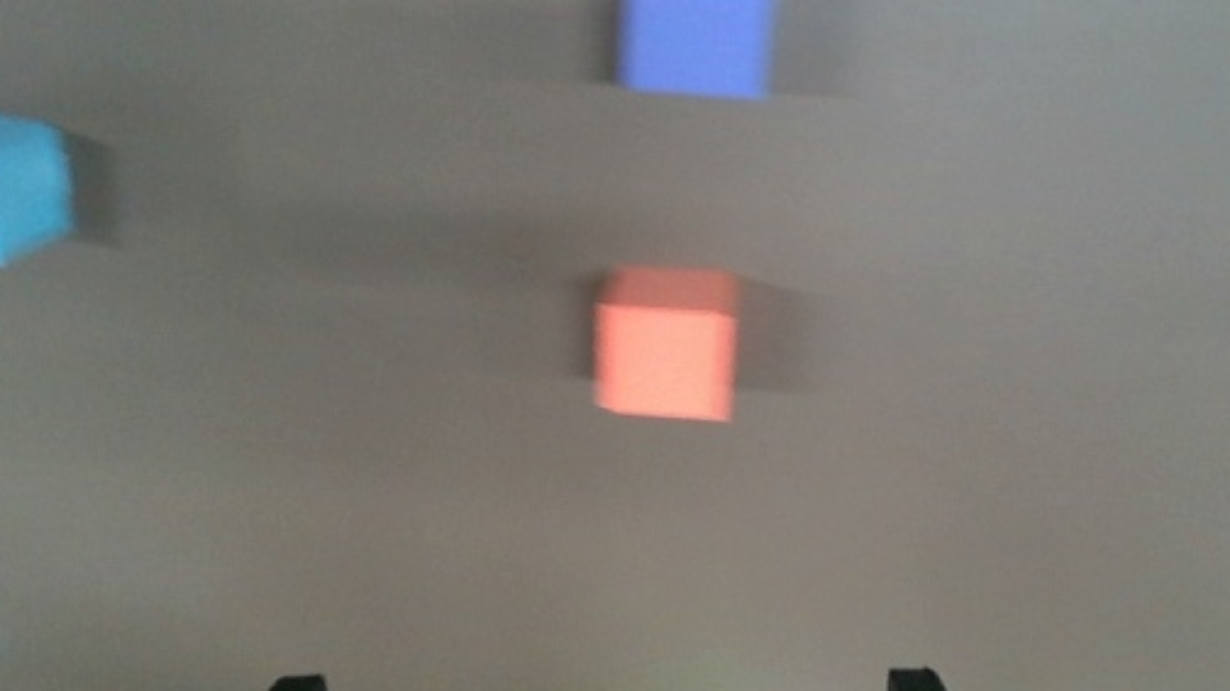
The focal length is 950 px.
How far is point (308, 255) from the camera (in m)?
0.536
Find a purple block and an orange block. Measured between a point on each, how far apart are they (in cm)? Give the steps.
Purple block: pixel (699, 23), depth: about 41.0 cm
Orange block: pixel (667, 345), depth: about 47.5 cm
Gap in the image plane: about 14.1 cm
Depth gap = 47.5 - 41.0 = 6.5 cm
Distance = sqrt(gap in the image plane^2 + depth gap^2) = sqrt(14.1^2 + 6.5^2) = 15.5 cm
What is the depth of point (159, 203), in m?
0.531
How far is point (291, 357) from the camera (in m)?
0.567
